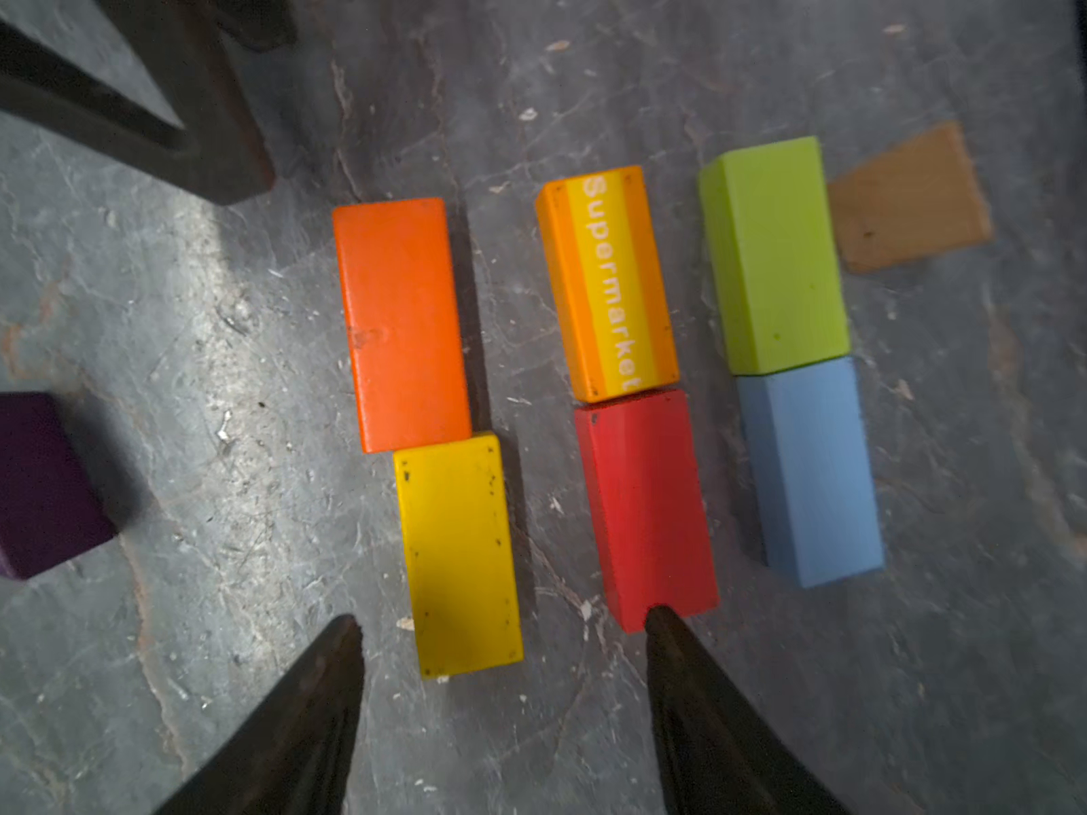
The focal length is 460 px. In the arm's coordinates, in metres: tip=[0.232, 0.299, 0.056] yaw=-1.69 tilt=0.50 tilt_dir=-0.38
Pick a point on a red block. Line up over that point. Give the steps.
Red block: pixel (645, 508)
Going straight down, the gripper lands at: (487, 598)
Gap right in the picture: about 0.044 m
Gap up in the picture: about 0.022 m
Picture right, in the arm's axes = (cos(yaw), sin(yaw)) = (cos(-1.69), sin(-1.69)) = (-0.119, -0.993)
Picture up, in the arm's axes = (-sin(yaw), cos(yaw)) = (0.993, -0.119)
Move = gap right * picture right + gap up * picture up = 0.044 * (-0.119, -0.993) + 0.022 * (0.993, -0.119) = (0.017, -0.046) m
Goal = tip + move = (0.232, 0.299) + (0.017, -0.046) = (0.249, 0.253) m
Length of the move = sqrt(0.017^2 + (-0.046)^2) = 0.049 m
Lined up to begin with (within 0.02 m)? 0.049 >= 0.02, so no
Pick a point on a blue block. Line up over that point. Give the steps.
Blue block: pixel (810, 473)
Going straight down, the gripper lands at: (487, 598)
Gap right in the picture: about 0.095 m
Gap up in the picture: about 0.031 m
Picture right, in the arm's axes = (cos(yaw), sin(yaw)) = (cos(-1.69), sin(-1.69)) = (-0.119, -0.993)
Picture up, in the arm's axes = (-sin(yaw), cos(yaw)) = (0.993, -0.119)
Move = gap right * picture right + gap up * picture up = 0.095 * (-0.119, -0.993) + 0.031 * (0.993, -0.119) = (0.019, -0.098) m
Goal = tip + move = (0.232, 0.299) + (0.019, -0.098) = (0.251, 0.201) m
Length of the move = sqrt(0.019^2 + (-0.098)^2) = 0.100 m
Lined up to begin with (within 0.02 m)? 0.100 >= 0.02, so no
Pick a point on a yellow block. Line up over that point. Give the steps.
Yellow block: pixel (456, 558)
Going straight down, the gripper lands at: (487, 598)
Gap right in the picture: about -0.008 m
Gap up in the picture: about 0.011 m
Picture right, in the arm's axes = (cos(yaw), sin(yaw)) = (cos(-1.69), sin(-1.69)) = (-0.119, -0.993)
Picture up, in the arm's axes = (-sin(yaw), cos(yaw)) = (0.993, -0.119)
Move = gap right * picture right + gap up * picture up = -0.008 * (-0.119, -0.993) + 0.011 * (0.993, -0.119) = (0.012, 0.007) m
Goal = tip + move = (0.232, 0.299) + (0.012, 0.007) = (0.244, 0.306) m
Length of the move = sqrt(0.012^2 + 0.007^2) = 0.014 m
Lined up to begin with (within 0.02 m)? 0.014 < 0.02, so yes
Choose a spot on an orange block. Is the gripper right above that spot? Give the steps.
Orange block: pixel (401, 324)
Going straight down, the gripper lands at: (487, 598)
Gap right in the picture: about -0.023 m
Gap up in the picture: about 0.069 m
Picture right, in the arm's axes = (cos(yaw), sin(yaw)) = (cos(-1.69), sin(-1.69)) = (-0.119, -0.993)
Picture up, in the arm's axes = (-sin(yaw), cos(yaw)) = (0.993, -0.119)
Move = gap right * picture right + gap up * picture up = -0.023 * (-0.119, -0.993) + 0.069 * (0.993, -0.119) = (0.071, 0.015) m
Goal = tip + move = (0.232, 0.299) + (0.071, 0.015) = (0.303, 0.314) m
Length of the move = sqrt(0.071^2 + 0.015^2) = 0.073 m
Lined up (within 0.02 m)? 0.073 >= 0.02, so no
